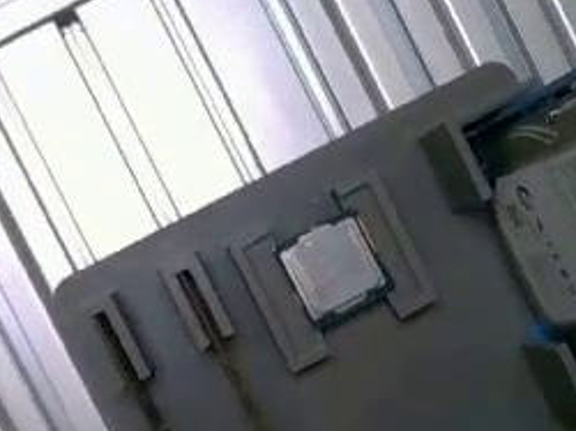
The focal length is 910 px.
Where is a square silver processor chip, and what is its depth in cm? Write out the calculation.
Position in the image: (330, 266)
Opposite edges: (313, 228), (352, 306)
Apparent size = √((352 − 313)² + (306 − 228)²) = 87 px
True size ≈ 3.4 cm
Depth = focal length × true size / apparent size = 910 × 3.4 / 87 = 35.6 cm
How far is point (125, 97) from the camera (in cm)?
37.1
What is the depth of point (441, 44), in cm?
36.9
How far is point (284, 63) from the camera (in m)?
0.370
